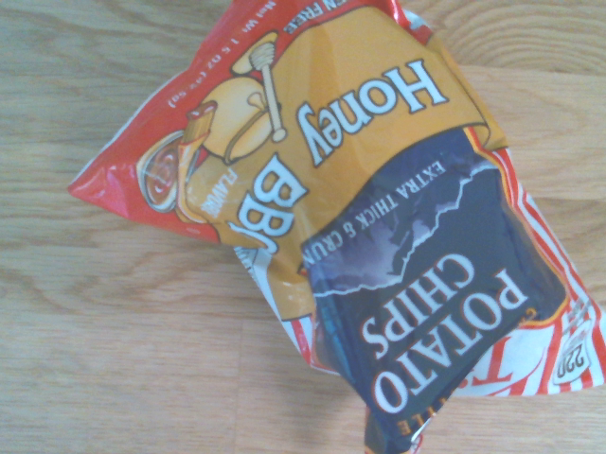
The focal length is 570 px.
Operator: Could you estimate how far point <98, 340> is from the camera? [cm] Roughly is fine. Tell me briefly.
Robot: The camera sees point <98, 340> at a depth of 20 centimeters.
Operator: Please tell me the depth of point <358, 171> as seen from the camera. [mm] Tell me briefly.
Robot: Along the camera's viewing axis, point <358, 171> is 154 millimeters out.
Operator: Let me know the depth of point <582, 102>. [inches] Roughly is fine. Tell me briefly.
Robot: Looking through the camera, point <582, 102> is about 9 inches away.
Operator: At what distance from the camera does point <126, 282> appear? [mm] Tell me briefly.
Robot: From where the picture was taken, point <126, 282> is about 204 millimeters away.
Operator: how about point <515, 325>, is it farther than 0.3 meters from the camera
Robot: Nope
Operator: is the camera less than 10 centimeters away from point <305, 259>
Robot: Nope
